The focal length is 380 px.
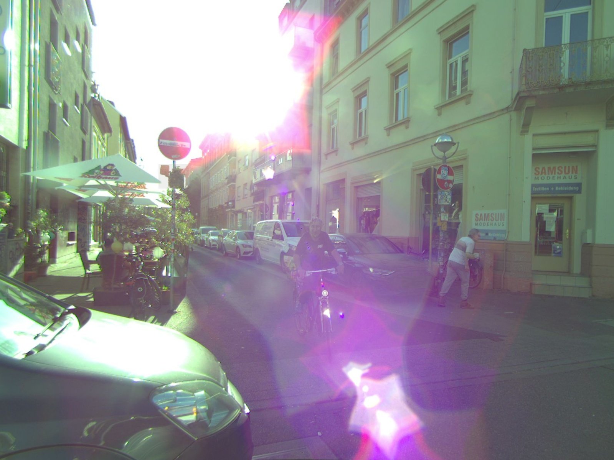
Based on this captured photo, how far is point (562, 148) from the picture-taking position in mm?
9854

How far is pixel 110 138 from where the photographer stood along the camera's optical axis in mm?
38655

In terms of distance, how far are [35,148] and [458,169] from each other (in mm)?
13145

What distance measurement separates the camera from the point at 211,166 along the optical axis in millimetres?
56794

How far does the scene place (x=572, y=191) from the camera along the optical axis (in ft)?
33.0

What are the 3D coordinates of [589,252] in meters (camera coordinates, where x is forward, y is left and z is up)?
(9.22, -6.85, -0.53)

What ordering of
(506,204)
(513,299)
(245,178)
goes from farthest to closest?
(245,178) → (506,204) → (513,299)

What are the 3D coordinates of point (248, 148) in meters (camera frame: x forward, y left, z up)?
(35.71, 5.50, 7.41)

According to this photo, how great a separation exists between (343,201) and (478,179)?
26.0 feet

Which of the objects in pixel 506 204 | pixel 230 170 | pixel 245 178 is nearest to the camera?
pixel 506 204

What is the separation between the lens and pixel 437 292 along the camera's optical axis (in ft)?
26.0

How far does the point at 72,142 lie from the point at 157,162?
13.0 metres

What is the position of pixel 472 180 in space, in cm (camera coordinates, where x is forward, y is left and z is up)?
(1102, -481, 139)

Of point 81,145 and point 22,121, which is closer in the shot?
point 22,121

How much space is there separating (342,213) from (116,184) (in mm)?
10309

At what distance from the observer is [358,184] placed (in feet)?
57.1

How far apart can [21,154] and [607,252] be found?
15048 millimetres

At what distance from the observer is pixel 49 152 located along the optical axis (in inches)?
511

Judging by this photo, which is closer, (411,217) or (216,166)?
(411,217)

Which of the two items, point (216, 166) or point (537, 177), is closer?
point (537, 177)

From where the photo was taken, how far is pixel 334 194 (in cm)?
1966

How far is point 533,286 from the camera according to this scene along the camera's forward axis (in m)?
9.50

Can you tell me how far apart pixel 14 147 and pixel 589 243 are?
14584 millimetres
